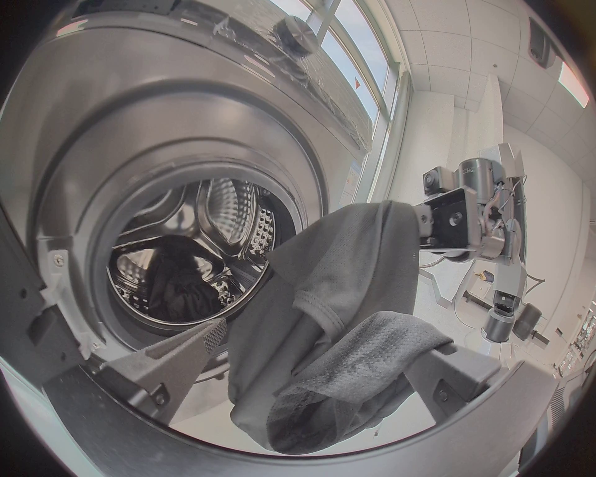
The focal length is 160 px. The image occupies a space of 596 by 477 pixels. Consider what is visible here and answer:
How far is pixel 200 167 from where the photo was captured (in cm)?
12.8

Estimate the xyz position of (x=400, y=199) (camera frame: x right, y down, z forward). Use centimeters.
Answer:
(141.3, -52.8, 195.5)

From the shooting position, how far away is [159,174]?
0.342 ft

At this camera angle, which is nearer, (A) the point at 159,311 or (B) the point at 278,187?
(B) the point at 278,187

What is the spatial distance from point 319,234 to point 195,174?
0.411 feet

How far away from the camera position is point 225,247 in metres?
0.521

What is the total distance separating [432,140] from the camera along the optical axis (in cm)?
160.4

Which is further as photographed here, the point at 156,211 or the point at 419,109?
the point at 419,109

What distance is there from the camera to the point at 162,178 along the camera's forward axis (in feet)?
0.351

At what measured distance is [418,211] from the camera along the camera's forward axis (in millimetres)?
123

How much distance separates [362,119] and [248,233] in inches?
19.37

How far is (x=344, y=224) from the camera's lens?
0.123 metres

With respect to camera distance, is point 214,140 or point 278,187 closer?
point 214,140

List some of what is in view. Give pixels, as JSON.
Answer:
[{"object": "garment", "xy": [347, 267]}]

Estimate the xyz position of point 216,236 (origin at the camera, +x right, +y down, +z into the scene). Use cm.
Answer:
(-25.6, -0.5, 47.8)

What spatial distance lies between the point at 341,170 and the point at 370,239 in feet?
0.749

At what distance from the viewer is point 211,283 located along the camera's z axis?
49.2 centimetres

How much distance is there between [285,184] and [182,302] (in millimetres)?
387
